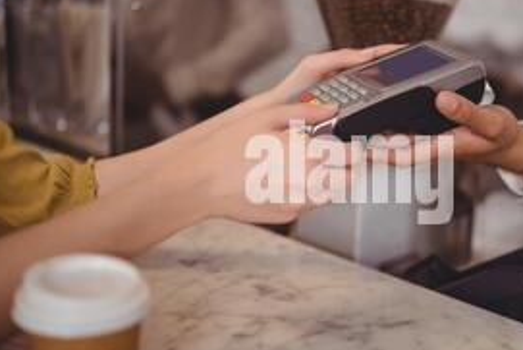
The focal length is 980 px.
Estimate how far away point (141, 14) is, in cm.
129.3
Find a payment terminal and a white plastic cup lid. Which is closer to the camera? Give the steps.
Payment terminal: at (400, 91), depth ≈ 82.0 cm
White plastic cup lid: at (80, 296), depth ≈ 60.0 cm
Depths: 60.0 < 82.0
Answer: white plastic cup lid
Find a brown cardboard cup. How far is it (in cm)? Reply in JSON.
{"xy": [83, 341], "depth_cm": 60.6}
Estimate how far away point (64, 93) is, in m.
1.443
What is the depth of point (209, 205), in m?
0.743
